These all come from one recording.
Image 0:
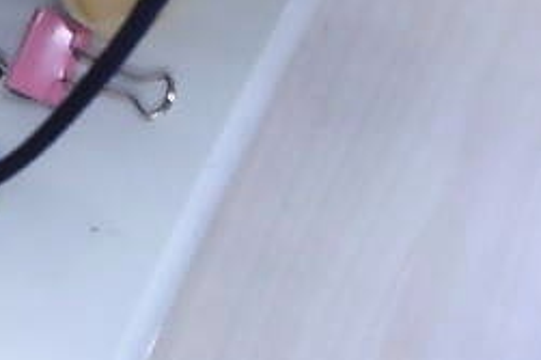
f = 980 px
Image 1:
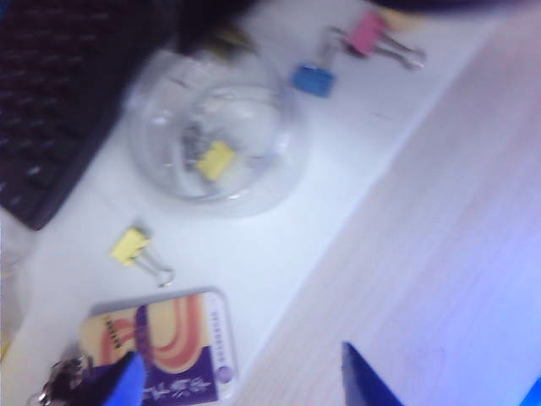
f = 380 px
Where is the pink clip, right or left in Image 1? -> right
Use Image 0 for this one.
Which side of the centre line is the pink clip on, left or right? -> left
